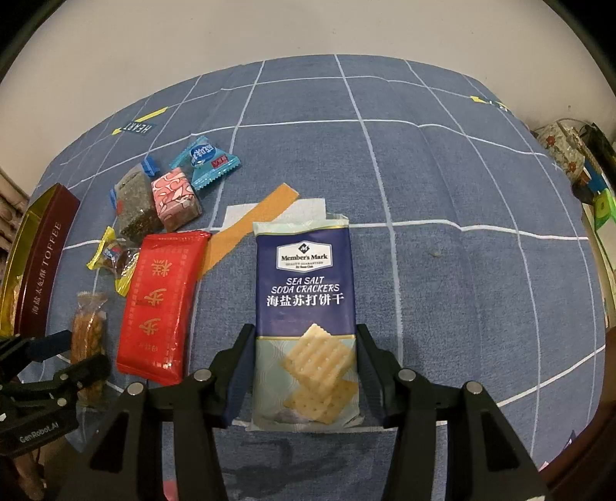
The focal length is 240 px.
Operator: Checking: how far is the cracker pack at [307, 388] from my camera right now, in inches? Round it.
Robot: It's 4 inches away.
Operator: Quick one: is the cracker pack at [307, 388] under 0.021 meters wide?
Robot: no
